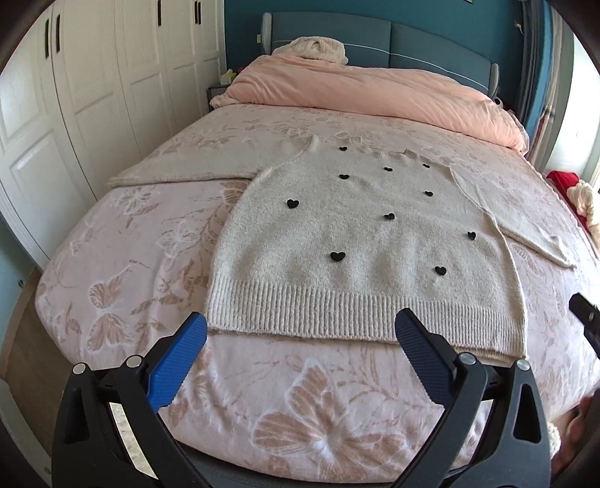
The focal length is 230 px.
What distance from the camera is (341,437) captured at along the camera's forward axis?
0.526ft

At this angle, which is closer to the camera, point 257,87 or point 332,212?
point 332,212

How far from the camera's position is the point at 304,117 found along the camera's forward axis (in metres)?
0.726

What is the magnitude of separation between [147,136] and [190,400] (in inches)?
55.94

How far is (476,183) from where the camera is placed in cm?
49.7

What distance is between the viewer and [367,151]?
1.774 ft

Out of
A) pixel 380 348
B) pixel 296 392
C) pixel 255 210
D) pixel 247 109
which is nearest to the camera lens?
pixel 296 392

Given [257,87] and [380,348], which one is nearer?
[380,348]

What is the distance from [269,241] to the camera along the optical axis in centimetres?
30.9

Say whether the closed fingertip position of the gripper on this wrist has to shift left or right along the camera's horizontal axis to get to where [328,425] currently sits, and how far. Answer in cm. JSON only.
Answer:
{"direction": "right", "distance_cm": 2.8}

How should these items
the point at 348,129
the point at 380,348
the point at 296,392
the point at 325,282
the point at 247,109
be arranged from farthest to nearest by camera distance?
the point at 247,109
the point at 348,129
the point at 325,282
the point at 380,348
the point at 296,392

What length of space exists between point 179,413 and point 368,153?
2.027ft

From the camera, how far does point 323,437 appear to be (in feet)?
0.529

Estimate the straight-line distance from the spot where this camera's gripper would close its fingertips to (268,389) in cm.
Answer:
12.6

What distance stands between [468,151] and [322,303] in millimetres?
902

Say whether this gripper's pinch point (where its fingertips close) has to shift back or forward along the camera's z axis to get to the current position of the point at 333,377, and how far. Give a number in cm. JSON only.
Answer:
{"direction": "forward", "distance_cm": 7.1}

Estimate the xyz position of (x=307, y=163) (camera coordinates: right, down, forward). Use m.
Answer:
(0.018, -0.174, 0.474)

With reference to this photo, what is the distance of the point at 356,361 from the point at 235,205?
0.997 feet

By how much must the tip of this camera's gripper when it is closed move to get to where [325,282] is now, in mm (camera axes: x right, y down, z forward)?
(32, 11, 140)

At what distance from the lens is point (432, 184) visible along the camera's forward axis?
451mm

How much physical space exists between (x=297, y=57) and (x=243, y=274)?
4.281 ft

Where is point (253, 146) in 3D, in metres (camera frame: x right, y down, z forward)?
(-0.111, -0.238, 0.523)

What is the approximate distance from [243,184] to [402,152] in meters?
0.440

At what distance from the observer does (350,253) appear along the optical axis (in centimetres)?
30.2

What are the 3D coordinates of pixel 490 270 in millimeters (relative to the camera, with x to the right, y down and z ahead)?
(311, 43, 279)

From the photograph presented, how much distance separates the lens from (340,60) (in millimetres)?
1085
